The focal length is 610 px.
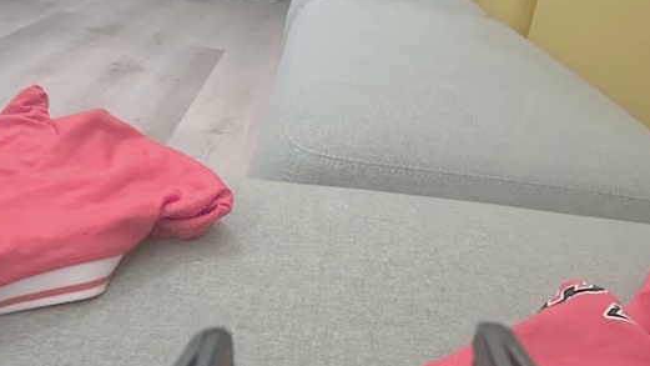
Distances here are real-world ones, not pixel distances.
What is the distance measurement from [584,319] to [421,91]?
2.008 ft

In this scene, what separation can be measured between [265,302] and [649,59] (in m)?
0.94

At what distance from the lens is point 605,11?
1224mm

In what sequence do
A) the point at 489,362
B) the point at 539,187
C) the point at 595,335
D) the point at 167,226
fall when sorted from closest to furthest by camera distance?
1. the point at 489,362
2. the point at 595,335
3. the point at 167,226
4. the point at 539,187

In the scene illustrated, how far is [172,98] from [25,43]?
0.70m

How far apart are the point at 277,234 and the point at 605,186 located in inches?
17.54

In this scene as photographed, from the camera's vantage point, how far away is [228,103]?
6.211 feet

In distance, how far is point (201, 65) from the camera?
224.6 centimetres

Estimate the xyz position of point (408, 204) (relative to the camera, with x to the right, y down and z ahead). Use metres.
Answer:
(0.064, 0.017, 0.471)

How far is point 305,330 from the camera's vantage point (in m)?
0.30

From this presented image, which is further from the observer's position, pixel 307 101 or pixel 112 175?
pixel 307 101

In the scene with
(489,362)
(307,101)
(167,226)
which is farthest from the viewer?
(307,101)

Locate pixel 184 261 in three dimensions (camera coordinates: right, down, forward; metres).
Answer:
(-0.080, 0.045, 0.347)

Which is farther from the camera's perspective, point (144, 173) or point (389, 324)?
point (144, 173)

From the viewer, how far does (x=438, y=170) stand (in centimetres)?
66.0

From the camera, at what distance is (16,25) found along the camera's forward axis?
2.41 m

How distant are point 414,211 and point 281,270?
5.75 inches

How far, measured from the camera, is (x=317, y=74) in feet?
2.91

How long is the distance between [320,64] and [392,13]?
1.578 ft

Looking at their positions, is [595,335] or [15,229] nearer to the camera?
[595,335]

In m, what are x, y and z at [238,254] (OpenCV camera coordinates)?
(-0.051, 0.042, 0.360)

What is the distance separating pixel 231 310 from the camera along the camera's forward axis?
306 mm

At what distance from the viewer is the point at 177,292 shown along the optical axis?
1.041 feet
